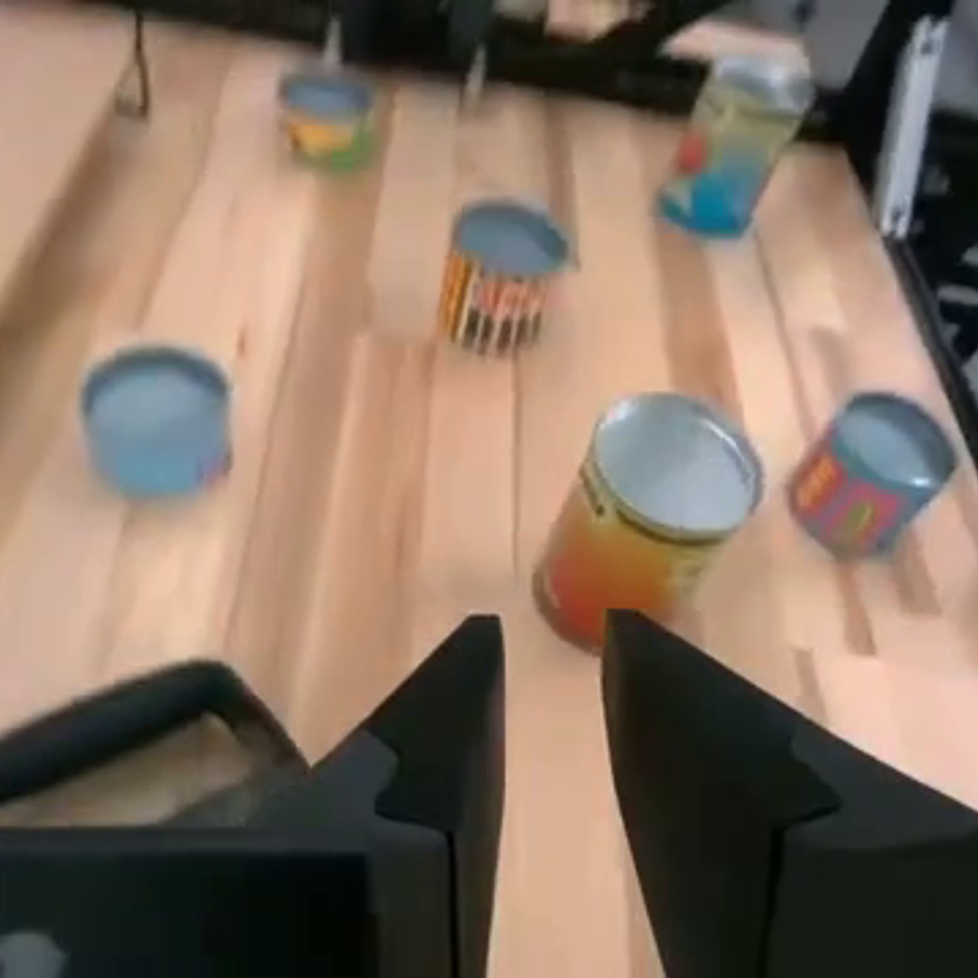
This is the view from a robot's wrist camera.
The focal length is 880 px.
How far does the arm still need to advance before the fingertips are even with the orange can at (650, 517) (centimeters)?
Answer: 20.1 centimeters.
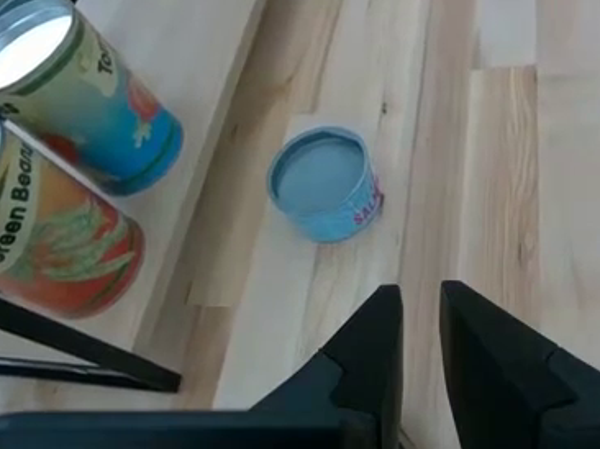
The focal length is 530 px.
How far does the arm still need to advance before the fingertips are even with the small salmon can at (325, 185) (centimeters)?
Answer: 21.3 centimeters.
